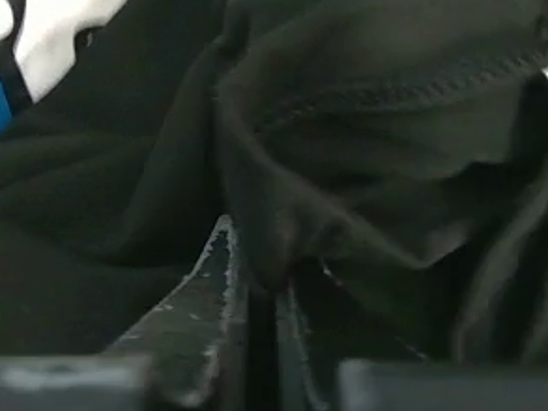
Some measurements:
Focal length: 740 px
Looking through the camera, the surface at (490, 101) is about 5.2 inches away.
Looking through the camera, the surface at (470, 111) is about 5.2 inches away.
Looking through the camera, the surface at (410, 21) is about 5.1 inches away.
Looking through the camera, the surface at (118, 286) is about 5.5 inches away.
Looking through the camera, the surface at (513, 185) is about 5.4 inches away.
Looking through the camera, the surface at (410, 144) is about 5.2 inches away.
